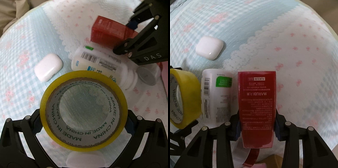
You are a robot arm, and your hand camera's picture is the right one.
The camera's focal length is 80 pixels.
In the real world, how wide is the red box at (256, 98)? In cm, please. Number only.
4.1

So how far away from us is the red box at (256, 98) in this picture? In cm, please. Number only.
8.4

